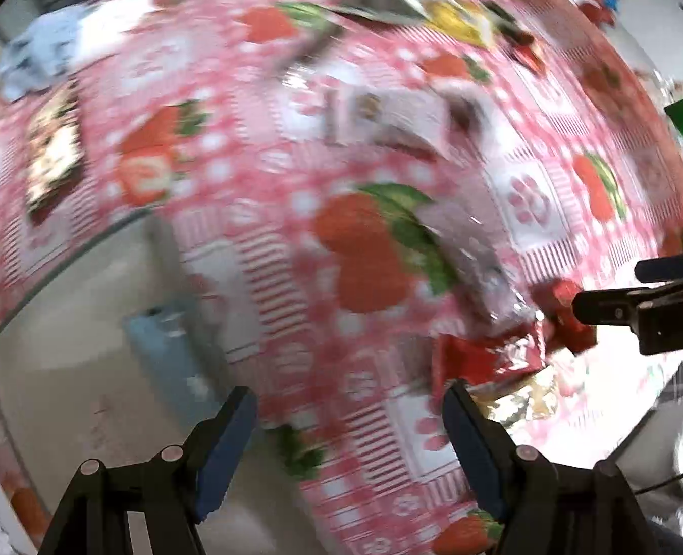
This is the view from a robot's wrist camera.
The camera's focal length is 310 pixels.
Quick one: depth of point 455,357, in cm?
Roughly 17 cm
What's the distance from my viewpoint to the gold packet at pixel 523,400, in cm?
Roughly 18 cm
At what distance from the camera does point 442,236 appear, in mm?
Roughly 192 mm
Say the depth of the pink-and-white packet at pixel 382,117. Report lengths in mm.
Roughly 186 mm
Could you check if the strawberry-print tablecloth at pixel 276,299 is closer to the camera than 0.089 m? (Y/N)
N
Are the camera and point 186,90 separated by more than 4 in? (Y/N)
Y
